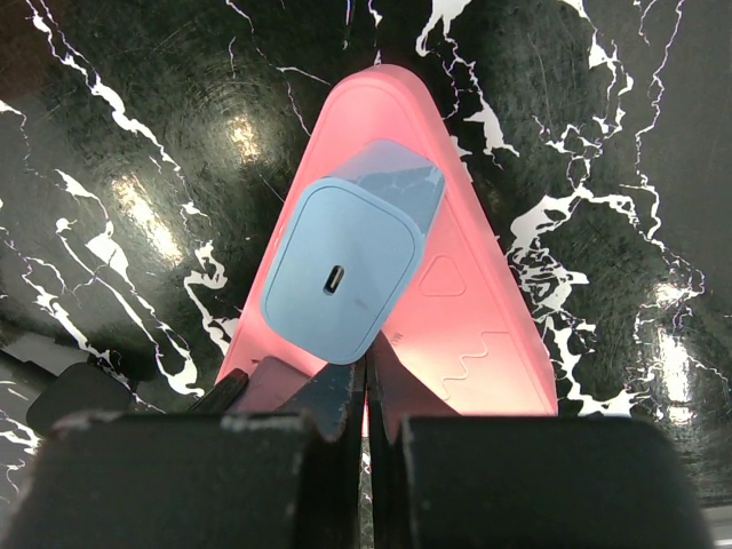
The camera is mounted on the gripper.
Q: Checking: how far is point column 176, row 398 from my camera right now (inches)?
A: roughly 9.2 inches
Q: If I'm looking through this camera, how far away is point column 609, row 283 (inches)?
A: roughly 7.0 inches
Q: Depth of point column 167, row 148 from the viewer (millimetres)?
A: roughly 160 millimetres
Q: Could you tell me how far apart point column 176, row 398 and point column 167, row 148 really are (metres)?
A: roughly 0.136 metres
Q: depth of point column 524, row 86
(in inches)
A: roughly 5.5 inches
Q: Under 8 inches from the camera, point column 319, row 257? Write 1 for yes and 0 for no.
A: 1
